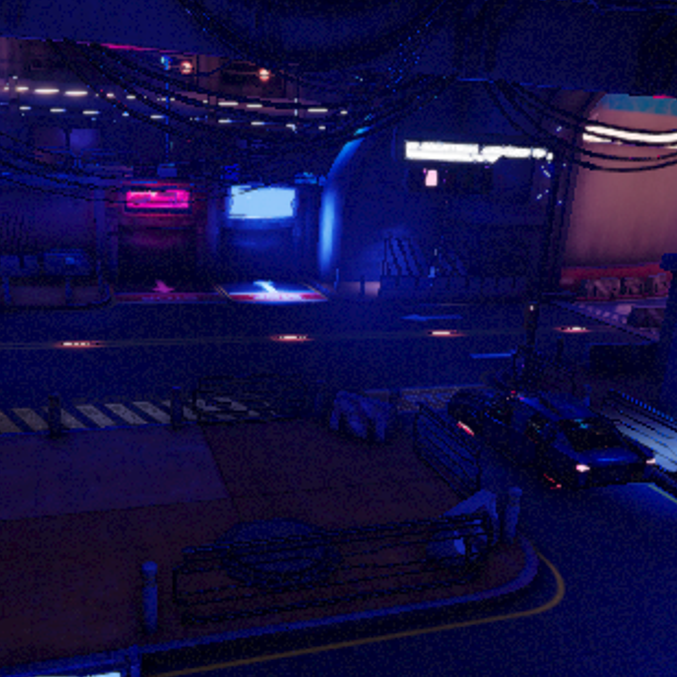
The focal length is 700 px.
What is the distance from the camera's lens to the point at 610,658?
10259 millimetres

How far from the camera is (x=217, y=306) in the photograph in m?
29.8

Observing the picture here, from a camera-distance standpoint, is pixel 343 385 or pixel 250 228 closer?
pixel 343 385

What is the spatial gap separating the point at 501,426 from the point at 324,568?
626cm

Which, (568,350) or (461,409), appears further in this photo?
(568,350)

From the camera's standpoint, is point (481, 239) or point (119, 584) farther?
point (481, 239)

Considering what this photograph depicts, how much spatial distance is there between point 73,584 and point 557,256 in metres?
31.2

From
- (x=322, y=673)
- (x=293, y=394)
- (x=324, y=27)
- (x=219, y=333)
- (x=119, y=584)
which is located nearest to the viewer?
(x=322, y=673)

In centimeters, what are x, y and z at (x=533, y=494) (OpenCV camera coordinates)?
(415, 337, 1510)

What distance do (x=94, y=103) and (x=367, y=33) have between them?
84.3 feet

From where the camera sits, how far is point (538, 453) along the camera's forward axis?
14.8 meters

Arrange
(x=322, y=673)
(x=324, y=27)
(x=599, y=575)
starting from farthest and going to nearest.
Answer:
1. (x=324, y=27)
2. (x=599, y=575)
3. (x=322, y=673)

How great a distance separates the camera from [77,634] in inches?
373

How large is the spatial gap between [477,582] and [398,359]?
13055mm

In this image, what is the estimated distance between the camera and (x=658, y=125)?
124 feet

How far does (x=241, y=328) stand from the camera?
1047 inches

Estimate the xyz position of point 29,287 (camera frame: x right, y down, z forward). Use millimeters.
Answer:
(-13646, -2215, 30180)

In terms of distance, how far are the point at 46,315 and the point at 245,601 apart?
19.5m

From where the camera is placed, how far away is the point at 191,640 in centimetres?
956

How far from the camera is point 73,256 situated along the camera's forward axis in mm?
31624

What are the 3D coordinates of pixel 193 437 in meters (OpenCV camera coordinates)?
(-3.43, 2.35, 16.13)

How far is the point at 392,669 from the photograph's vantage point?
9.64 m

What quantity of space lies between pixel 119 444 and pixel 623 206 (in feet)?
106
